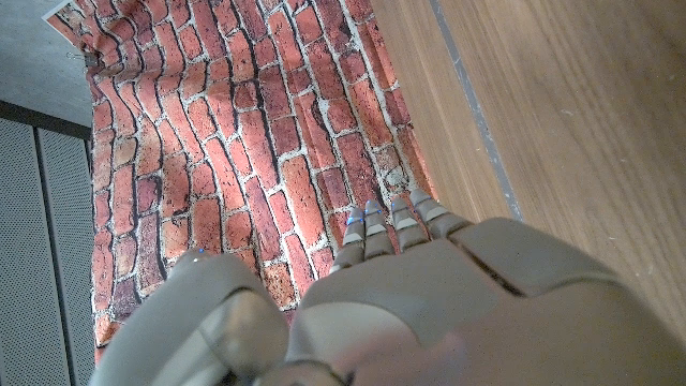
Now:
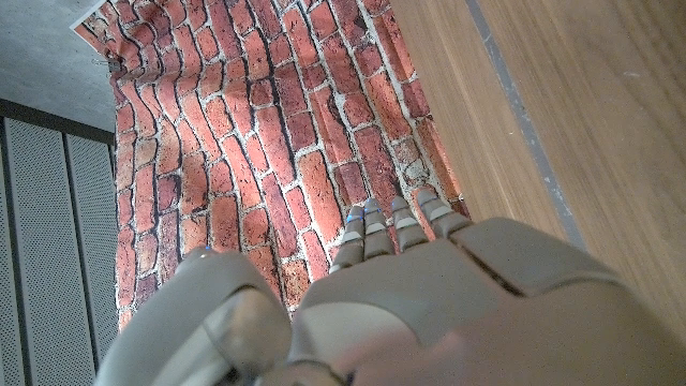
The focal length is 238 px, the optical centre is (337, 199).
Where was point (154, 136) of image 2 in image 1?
[134, 135]
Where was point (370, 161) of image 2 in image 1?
[352, 167]
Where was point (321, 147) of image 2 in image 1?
[304, 152]
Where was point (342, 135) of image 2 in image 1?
[325, 141]
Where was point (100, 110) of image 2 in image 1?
[75, 104]
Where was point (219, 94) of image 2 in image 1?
[202, 96]
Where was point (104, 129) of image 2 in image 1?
[80, 123]
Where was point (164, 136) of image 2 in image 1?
[144, 136]
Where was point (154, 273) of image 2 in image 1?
[133, 277]
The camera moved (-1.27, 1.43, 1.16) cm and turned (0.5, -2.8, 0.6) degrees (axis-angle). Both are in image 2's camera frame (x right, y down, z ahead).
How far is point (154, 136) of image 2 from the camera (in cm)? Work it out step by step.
Same point in image 1: (134, 135)
Lens distortion: small
With the camera's turn undone = (134, 135) rotated by (-0.5, 2.8, -0.6) degrees = (153, 142)
Disparity in y = 142 - 136 = 6 px, too small to triangulate
Depth by eye ≈ 71.5 cm
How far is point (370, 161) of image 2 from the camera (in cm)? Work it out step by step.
Same point in image 1: (352, 167)
Lens distortion: small
With the camera's turn undone = (352, 167) rotated by (-0.5, 2.8, -0.6) degrees = (363, 169)
Disparity in y = 169 - 161 = 8 px, too small to triangulate
Depth by eye ≈ 51.4 cm
